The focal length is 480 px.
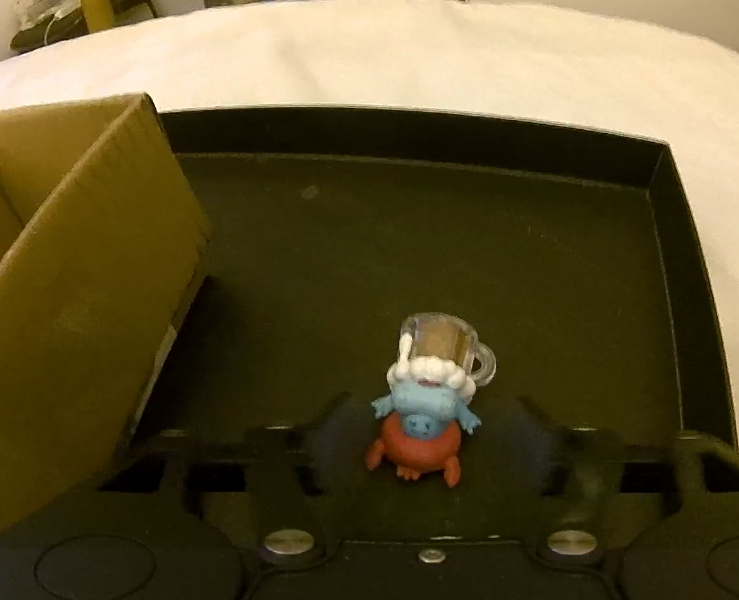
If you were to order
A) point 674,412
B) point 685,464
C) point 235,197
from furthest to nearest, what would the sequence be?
point 235,197 → point 674,412 → point 685,464

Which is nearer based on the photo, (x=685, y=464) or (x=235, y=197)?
(x=685, y=464)

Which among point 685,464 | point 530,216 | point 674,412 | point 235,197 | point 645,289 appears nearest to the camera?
point 685,464

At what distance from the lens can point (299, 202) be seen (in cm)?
25.1

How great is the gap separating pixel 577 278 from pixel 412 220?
0.084m

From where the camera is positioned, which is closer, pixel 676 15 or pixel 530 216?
pixel 530 216

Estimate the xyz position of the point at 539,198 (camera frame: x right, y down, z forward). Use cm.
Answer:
(8.7, -5.3, 23.4)

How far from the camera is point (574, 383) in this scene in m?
0.170

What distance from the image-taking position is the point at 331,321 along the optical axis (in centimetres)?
20.1

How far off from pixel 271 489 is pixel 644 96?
388 millimetres

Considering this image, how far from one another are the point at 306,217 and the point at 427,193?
0.208 feet

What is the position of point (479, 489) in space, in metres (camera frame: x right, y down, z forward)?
(0.035, 0.063, 0.148)

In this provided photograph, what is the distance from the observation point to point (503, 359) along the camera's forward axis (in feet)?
0.593

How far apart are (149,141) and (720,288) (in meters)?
0.258

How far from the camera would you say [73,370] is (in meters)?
0.132

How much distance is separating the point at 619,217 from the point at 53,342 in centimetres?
25.0

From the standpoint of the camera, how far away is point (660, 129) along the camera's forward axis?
0.282m

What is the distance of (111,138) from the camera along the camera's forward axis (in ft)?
0.462

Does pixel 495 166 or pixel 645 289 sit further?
pixel 495 166

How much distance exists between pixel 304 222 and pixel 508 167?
4.45 inches

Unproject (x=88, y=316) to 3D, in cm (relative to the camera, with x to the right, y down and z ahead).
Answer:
(-9.2, 0.6, 13.8)

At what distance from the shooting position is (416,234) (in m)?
0.227

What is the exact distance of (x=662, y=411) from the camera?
0.511 ft
